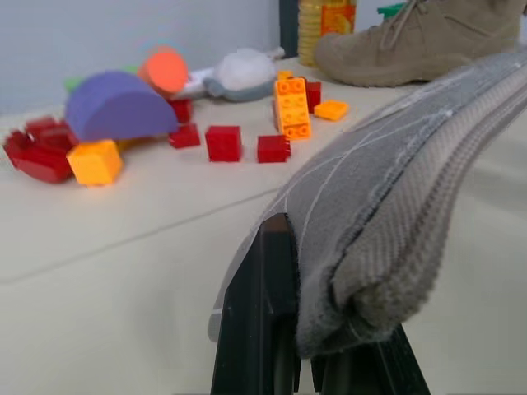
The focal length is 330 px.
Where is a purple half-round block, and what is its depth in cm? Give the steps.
Position in the image: (114, 106)
Edge pixels: (66, 109), (166, 100)
Size in the image = sqrt((166 - 66)^2 + (109 - 100)^2) = 100 px
Real size ≈ 9.2 cm
Depth = focal length * real size / size in the image = 330 * 9.2 / 100 = 30.4 cm
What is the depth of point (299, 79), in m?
0.340
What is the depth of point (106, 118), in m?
0.296
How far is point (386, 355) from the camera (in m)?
0.059
